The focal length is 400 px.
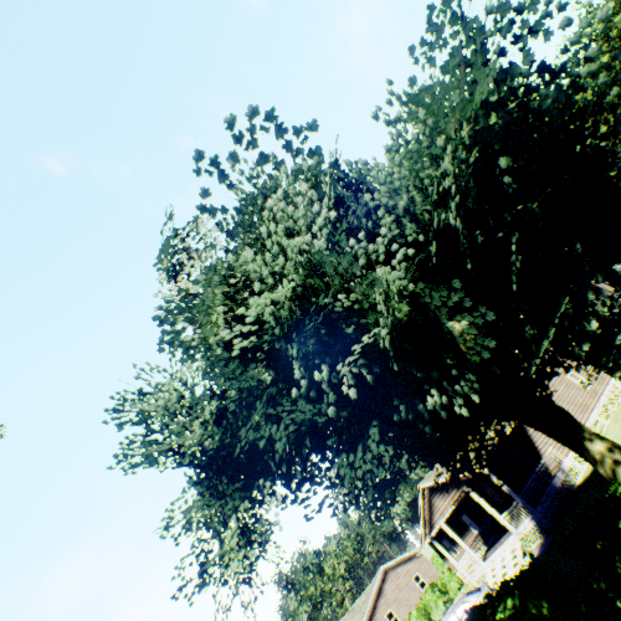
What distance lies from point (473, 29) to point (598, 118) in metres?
33.6

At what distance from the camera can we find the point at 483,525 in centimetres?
3087

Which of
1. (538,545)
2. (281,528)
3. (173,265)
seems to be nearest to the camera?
(281,528)

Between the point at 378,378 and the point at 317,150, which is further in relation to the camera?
the point at 317,150

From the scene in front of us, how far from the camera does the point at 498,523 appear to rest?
31.0 meters

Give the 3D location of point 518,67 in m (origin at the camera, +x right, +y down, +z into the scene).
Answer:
(2.69, -3.16, 4.81)

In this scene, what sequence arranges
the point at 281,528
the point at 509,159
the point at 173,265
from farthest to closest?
the point at 173,265 > the point at 281,528 > the point at 509,159

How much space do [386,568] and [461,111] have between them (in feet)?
176

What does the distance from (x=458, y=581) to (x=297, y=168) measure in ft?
142

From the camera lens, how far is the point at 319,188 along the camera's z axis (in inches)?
325

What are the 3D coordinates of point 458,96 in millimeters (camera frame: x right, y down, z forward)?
(2106, -3055, 5342)

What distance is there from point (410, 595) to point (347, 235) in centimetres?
5114

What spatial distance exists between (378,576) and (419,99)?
5282 centimetres

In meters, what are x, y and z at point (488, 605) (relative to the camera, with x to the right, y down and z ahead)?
(4.90, 8.01, 11.18)

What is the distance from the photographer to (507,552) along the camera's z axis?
2339 centimetres

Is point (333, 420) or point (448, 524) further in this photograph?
point (448, 524)

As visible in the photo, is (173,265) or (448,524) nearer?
(173,265)

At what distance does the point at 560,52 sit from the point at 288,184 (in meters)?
5.03

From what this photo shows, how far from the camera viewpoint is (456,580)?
3790 cm

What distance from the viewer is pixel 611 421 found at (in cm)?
2591

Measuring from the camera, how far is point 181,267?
1043cm

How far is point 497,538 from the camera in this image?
28987mm

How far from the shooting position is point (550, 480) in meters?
24.7
